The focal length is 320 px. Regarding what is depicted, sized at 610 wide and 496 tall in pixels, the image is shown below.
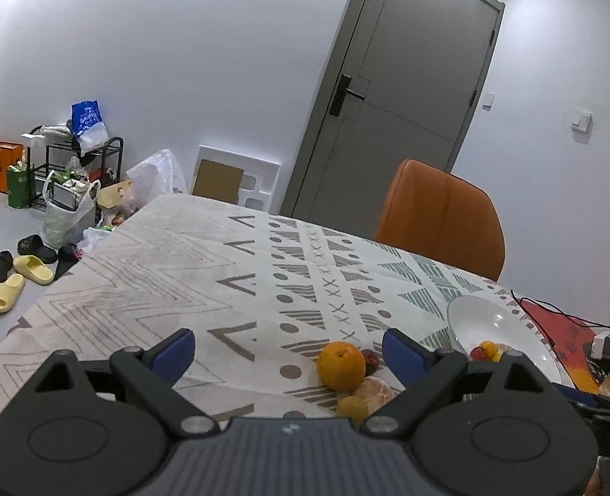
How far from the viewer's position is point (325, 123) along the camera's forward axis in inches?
62.74

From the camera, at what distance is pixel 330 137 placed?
1.63 meters

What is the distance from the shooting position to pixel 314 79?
4.865 feet

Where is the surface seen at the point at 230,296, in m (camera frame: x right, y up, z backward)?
(-0.075, -0.049, -0.308)

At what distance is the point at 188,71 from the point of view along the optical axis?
1.41m

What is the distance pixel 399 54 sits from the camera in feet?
4.67

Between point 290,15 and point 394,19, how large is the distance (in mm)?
557

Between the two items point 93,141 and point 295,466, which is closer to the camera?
point 295,466

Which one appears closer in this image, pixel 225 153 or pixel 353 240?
pixel 353 240

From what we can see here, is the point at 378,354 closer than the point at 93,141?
Yes

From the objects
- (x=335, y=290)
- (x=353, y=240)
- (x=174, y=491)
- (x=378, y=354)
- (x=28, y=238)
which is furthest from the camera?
(x=28, y=238)

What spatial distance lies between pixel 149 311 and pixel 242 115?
1.52 m

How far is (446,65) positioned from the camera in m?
1.45

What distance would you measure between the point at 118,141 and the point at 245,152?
75.5 cm

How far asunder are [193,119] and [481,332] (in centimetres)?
164.0

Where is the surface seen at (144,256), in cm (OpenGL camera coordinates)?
(-17.7, -0.9, -31.8)

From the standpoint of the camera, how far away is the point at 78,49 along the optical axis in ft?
3.99

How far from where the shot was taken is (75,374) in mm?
66

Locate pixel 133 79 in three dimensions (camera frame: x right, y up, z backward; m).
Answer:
(-0.937, 0.945, -1.380)

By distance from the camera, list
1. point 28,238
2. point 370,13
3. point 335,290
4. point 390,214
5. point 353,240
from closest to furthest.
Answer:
point 335,290 < point 353,240 < point 390,214 < point 28,238 < point 370,13

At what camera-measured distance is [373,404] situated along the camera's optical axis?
0.23 m

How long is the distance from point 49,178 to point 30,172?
400mm

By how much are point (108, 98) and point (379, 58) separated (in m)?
1.53
